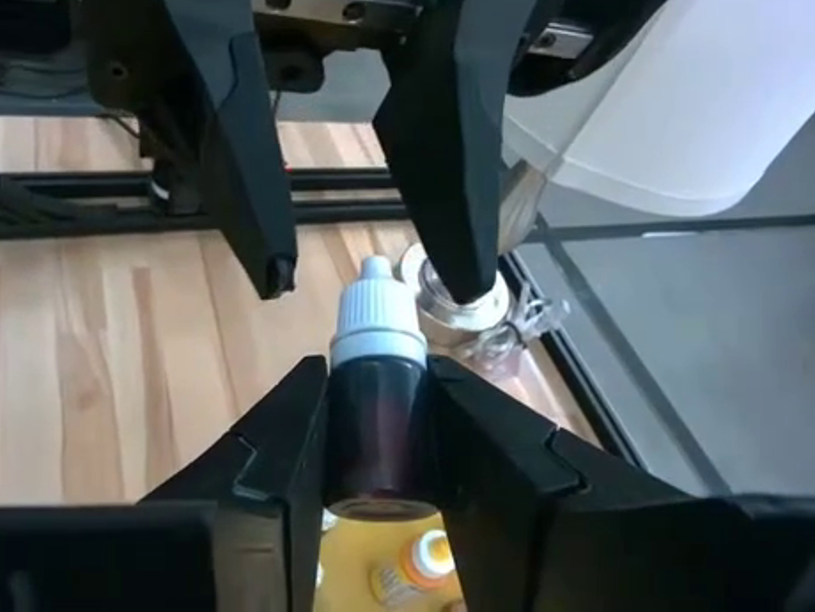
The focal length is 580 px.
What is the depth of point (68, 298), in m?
0.527
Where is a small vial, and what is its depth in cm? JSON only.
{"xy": [411, 577], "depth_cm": 38.0}
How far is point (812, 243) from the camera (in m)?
2.644
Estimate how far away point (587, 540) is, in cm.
5.6
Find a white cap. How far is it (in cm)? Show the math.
Pixel: (376, 330)
Edge pixels: (339, 311), (415, 311)
Span in pixels = 415 - 339 = 76 px
True span ~ 1.4 cm
Distance from the camera = focal length * true span / span in pixels = 580 * 1.4 / 76 = 10.7 cm
